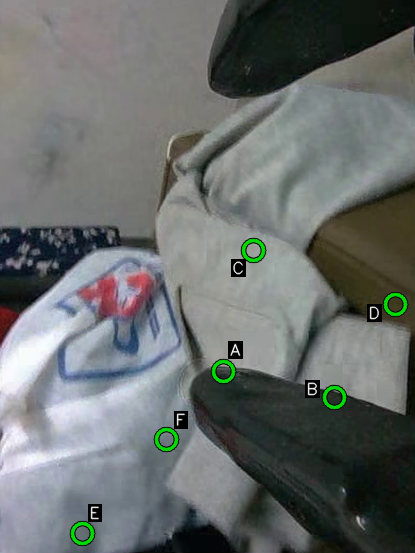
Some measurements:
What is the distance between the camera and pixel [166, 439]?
28.1 centimetres.
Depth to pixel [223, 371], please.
10.3 centimetres.
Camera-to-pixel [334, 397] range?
8.8 centimetres.
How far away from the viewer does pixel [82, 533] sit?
28.5 centimetres.
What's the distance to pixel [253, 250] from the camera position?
26.7 centimetres.
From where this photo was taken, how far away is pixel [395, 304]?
21.7 centimetres.
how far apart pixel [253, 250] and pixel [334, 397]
18.3 centimetres.
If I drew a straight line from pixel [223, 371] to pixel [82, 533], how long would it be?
24.8 centimetres.
